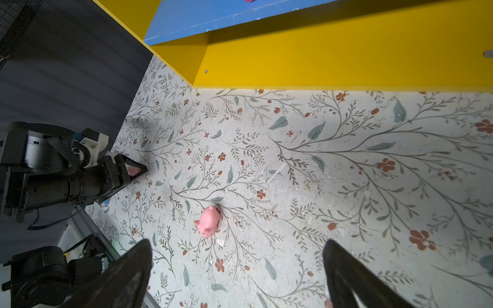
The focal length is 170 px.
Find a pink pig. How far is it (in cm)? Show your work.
Location: (208, 223)
Opposite edges: (201, 215), (216, 229)
Span in the image = sqrt((216 - 201)**2 + (229 - 215)**2) = 21 px
Real span ~ 3.3 cm
Distance from the camera = focal length * real span / span in the image = 170 * 3.3 / 21 = 26.7 cm
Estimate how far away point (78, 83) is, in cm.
54.4
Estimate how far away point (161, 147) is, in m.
0.44
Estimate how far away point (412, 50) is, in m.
0.22
